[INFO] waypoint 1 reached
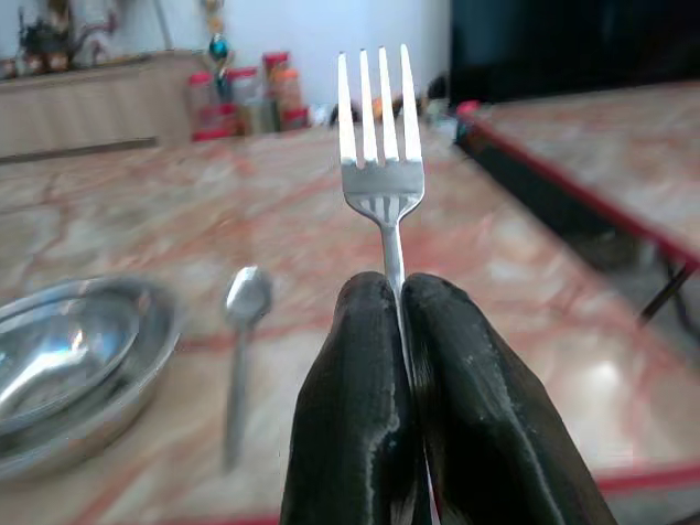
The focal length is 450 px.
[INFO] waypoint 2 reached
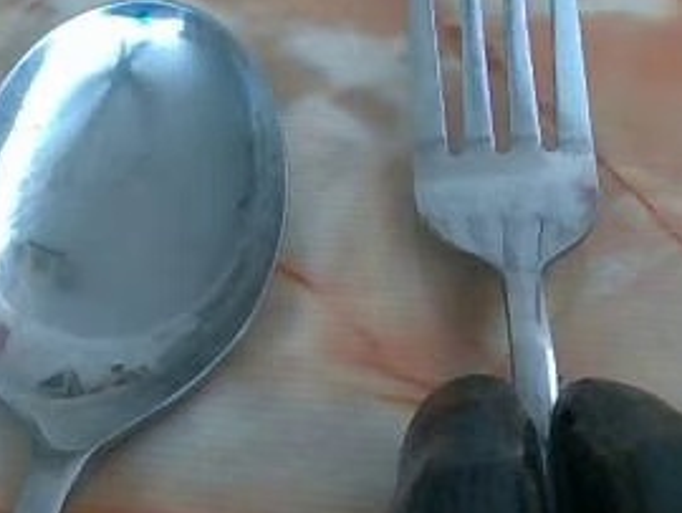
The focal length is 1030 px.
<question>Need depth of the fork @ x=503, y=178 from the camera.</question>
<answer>14.0 cm.</answer>
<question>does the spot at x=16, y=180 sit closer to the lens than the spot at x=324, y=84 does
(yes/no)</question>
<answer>yes</answer>
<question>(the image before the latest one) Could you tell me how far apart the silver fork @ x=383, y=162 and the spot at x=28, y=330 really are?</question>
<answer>Straight line: 29.0 cm.</answer>
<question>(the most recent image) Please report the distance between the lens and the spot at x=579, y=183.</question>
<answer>Its depth is about 13.6 cm.</answer>
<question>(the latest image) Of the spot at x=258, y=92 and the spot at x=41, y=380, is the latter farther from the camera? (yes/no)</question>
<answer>no</answer>
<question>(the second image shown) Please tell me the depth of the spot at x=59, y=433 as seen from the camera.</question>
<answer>Somewhere near 11.7 cm.</answer>
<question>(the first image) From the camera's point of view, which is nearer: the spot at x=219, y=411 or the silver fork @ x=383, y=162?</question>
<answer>Pretty sure it's the silver fork @ x=383, y=162.</answer>
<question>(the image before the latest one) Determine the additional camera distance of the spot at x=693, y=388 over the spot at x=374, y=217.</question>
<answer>13.2 cm behind.</answer>
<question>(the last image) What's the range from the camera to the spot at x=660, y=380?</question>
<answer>It's 12.0 cm away.</answer>
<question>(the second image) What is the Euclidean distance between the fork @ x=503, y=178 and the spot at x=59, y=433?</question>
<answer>Approximately 6.6 cm.</answer>
